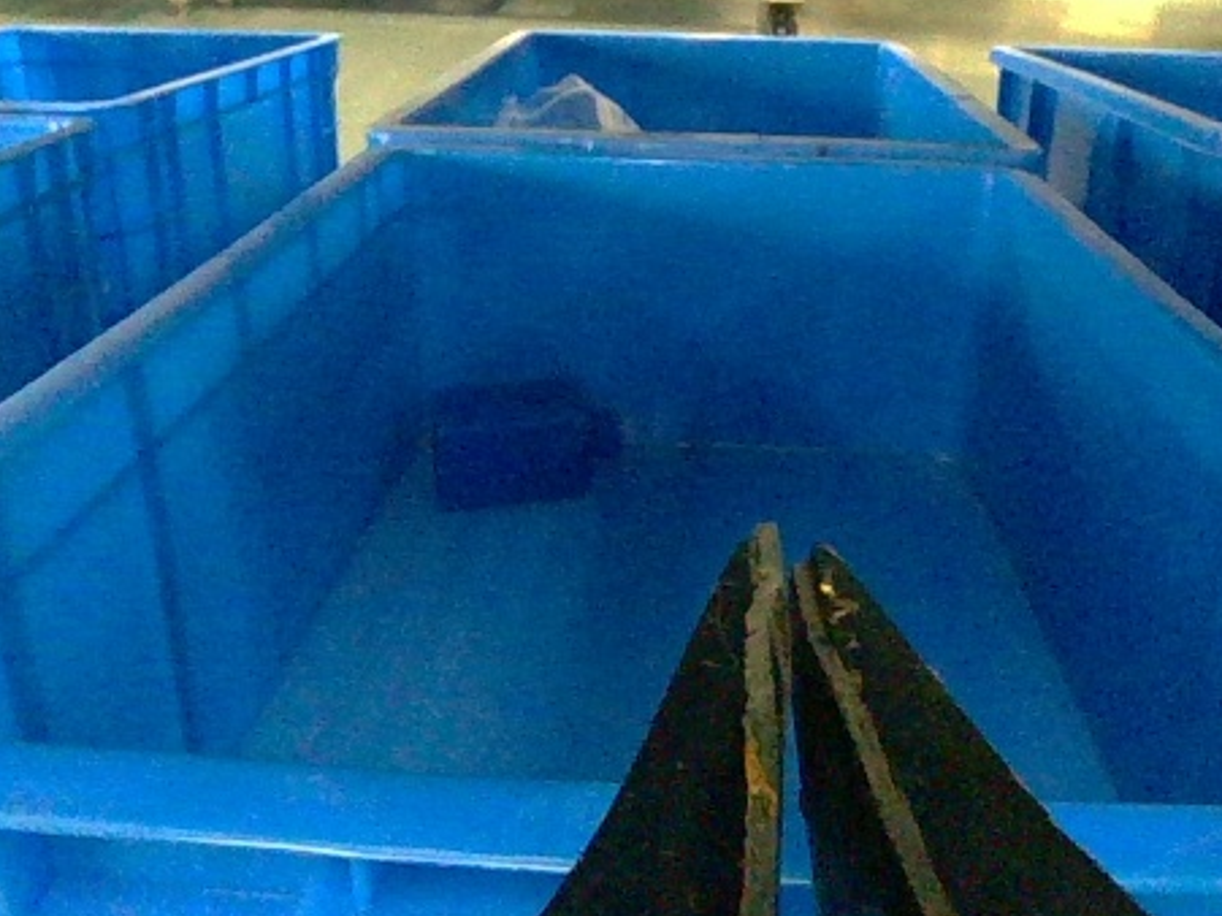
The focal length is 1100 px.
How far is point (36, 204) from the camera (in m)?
0.527
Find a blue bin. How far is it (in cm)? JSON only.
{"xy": [830, 74], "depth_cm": 96.1}
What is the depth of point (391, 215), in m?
0.519
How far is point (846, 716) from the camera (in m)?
0.078
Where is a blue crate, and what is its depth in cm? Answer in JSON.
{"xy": [215, 126], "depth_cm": 74.5}
